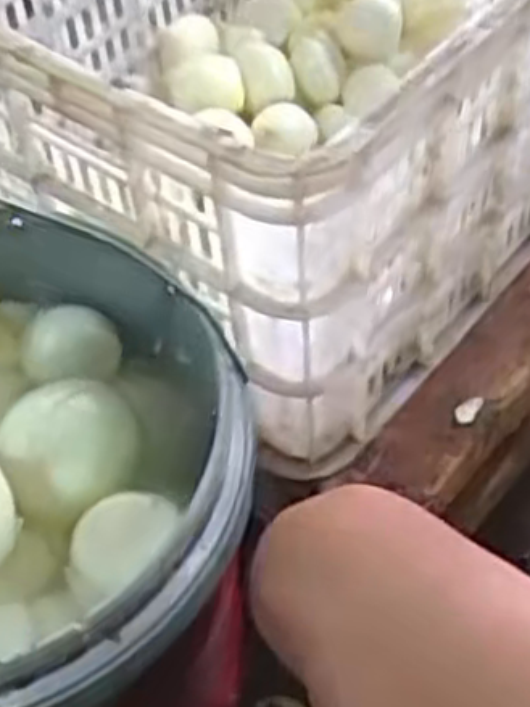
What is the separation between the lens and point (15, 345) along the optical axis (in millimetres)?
677

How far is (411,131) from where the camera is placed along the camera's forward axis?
0.61 m

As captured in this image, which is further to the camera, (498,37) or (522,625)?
(498,37)

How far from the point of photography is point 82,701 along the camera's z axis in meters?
0.52

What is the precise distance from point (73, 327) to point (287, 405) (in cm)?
14.3

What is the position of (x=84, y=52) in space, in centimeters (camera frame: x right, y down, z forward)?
(-13.1, -21.9, 85.1)

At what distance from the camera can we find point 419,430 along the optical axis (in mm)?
787

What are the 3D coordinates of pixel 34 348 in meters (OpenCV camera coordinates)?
(-0.134, -0.002, 0.673)

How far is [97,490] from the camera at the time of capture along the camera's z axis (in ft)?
2.02

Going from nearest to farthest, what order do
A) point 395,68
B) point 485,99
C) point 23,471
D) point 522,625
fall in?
point 522,625 → point 23,471 → point 485,99 → point 395,68

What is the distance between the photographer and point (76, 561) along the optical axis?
1.893 ft

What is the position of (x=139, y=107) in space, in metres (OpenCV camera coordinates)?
(-0.063, -0.124, 0.588)

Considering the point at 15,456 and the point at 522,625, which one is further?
the point at 15,456

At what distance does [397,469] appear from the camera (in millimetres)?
767

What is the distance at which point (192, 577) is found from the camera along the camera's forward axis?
21.36 inches

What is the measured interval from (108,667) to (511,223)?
45.8cm

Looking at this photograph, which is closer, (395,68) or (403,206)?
(403,206)

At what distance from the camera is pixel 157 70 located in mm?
909

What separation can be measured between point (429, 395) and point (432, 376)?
0.01m

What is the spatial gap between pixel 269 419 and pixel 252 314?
105 mm

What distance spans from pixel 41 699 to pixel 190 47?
0.56 meters

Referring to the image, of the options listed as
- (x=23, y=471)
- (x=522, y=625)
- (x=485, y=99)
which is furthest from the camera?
(x=485, y=99)

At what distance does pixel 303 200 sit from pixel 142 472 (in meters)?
0.17
